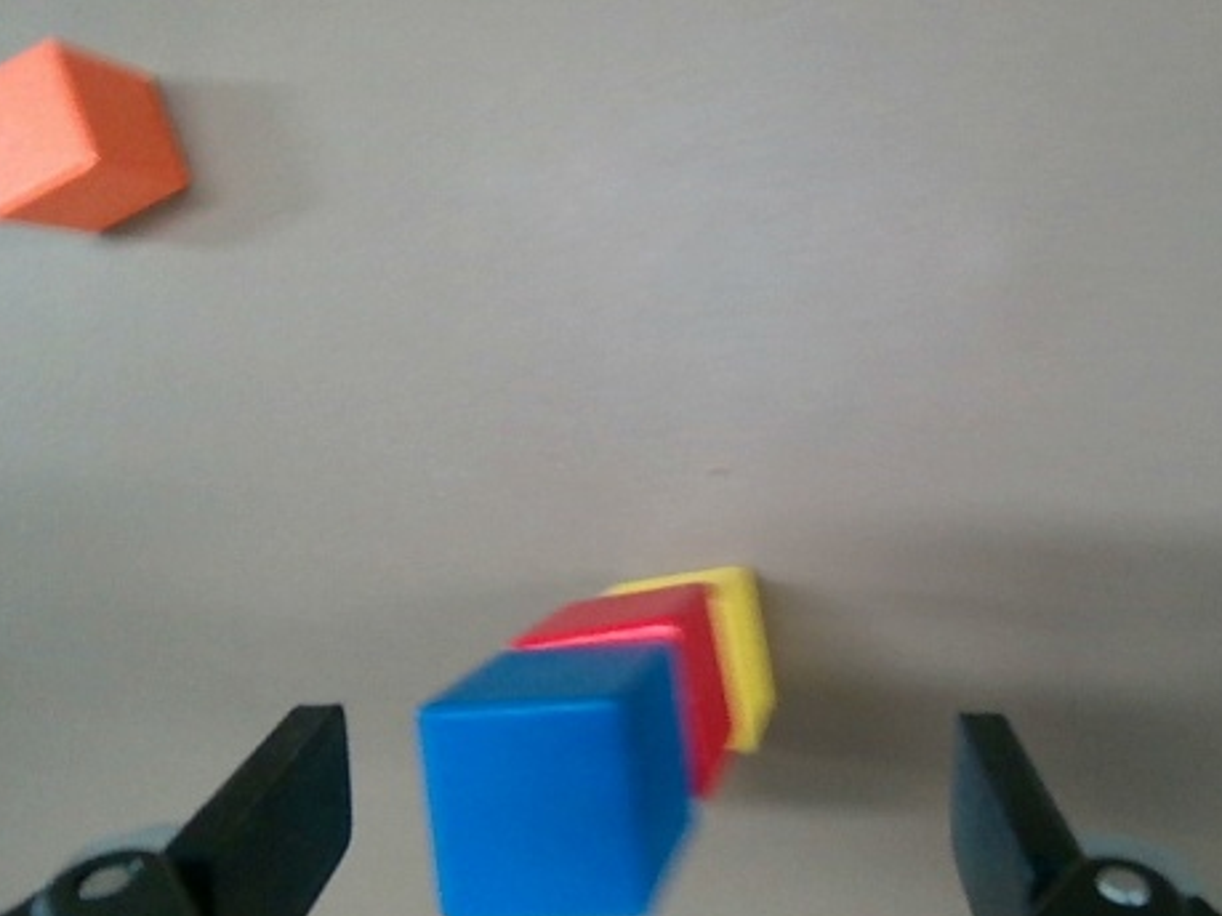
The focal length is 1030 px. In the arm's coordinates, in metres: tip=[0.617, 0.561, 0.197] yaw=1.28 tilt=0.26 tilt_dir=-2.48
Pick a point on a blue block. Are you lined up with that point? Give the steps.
Blue block: pixel (555, 773)
Going straight down, the gripper lands at: (816, 548)
Error right in the picture ≈ -0.039 m
Error up in the picture ≈ -0.026 m
Picture right, in the arm's axes = (cos(yaw), sin(yaw)) = (cos(1.28), sin(1.28)) = (0.287, 0.958)
Picture up, in the arm's axes = (-sin(yaw), cos(yaw)) = (-0.958, 0.287)
Move = error right × picture right + error up × picture up = -0.039 × (0.287, 0.958) + (-0.026) × (-0.958, 0.287) = (0.014, -0.045) m
New position = tip + move = (0.617, 0.561) + (0.014, -0.045) = (0.631, 0.516) m
Distance to move = √(0.014² + (-0.045)²) = 0.047 m
Lined up (within 0.02 m)? 0.047 ≥ 0.02, so no
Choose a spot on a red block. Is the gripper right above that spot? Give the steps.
Red block: pixel (674, 613)
Going straight down, the gripper lands at: (816, 548)
Error right in the picture ≈ -0.028 m
Error up in the picture ≈ -0.004 m
Picture right, in the arm's axes = (cos(yaw), sin(yaw)) = (cos(1.28), sin(1.28)) = (0.287, 0.958)
Picture up, in the arm's axes = (-sin(yaw), cos(yaw)) = (-0.958, 0.287)
Move = error right × picture right + error up × picture up = -0.028 × (0.287, 0.958) + (-0.004) × (-0.958, 0.287) = (-0.004, -0.028) m
New position = tip + move = (0.617, 0.561) + (-0.004, -0.028) = (0.613, 0.533) m
Distance to move = √((-0.004)² + (-0.028)²) = 0.028 m
Lined up (within 0.02 m)? 0.028 ≥ 0.02, so no
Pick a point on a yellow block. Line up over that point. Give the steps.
Yellow block: pixel (733, 600)
Going straight down, the gripper lands at: (816, 548)
Error right in the picture ≈ -0.027 m
Error up in the picture ≈ -0.015 m
Picture right, in the arm's axes = (cos(yaw), sin(yaw)) = (cos(1.28), sin(1.28)) = (0.287, 0.958)
Picture up, in the arm's axes = (-sin(yaw), cos(yaw)) = (-0.958, 0.287)
Move = error right × picture right + error up × picture up = -0.027 × (0.287, 0.958) + (-0.015) × (-0.958, 0.287) = (0.007, -0.030) m
New position = tip + move = (0.617, 0.561) + (0.007, -0.030) = (0.624, 0.531) m
Distance to move = √(0.007² + (-0.030)²) = 0.031 m
Lined up before the move (within 0.02 m)? 0.031 ≥ 0.02, so no
